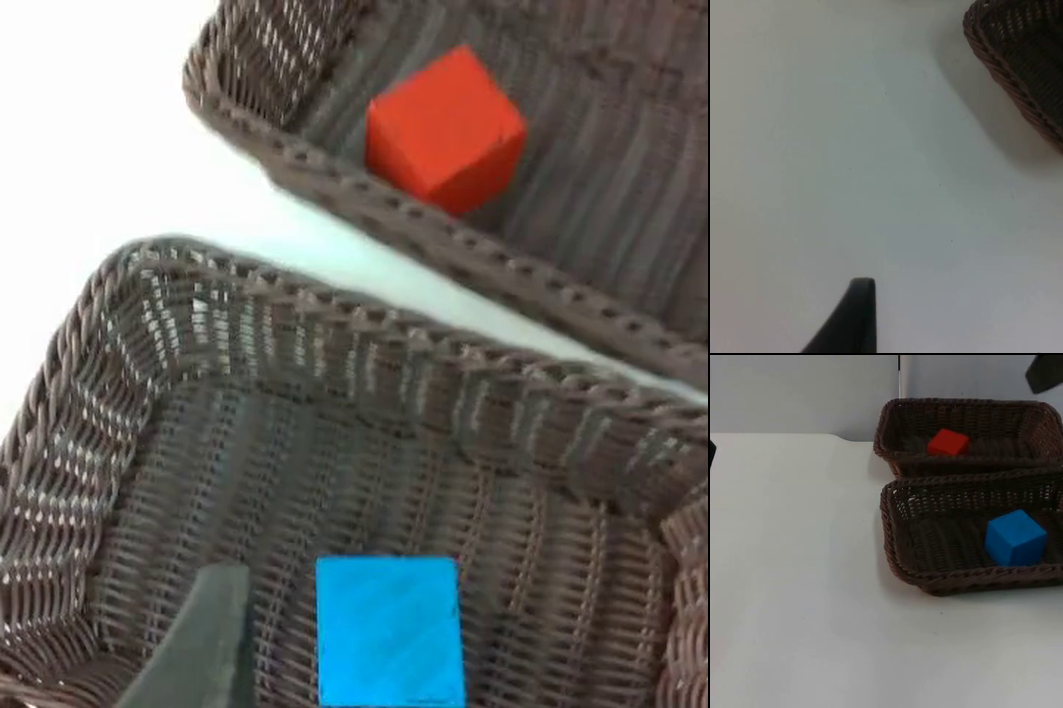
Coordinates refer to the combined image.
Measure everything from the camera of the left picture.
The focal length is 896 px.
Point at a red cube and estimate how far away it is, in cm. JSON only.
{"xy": [443, 130], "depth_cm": 38.0}
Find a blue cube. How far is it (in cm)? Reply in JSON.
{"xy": [388, 630], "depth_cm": 31.3}
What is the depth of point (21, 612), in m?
0.345
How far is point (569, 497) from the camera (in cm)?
37.6
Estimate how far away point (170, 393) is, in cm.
40.1
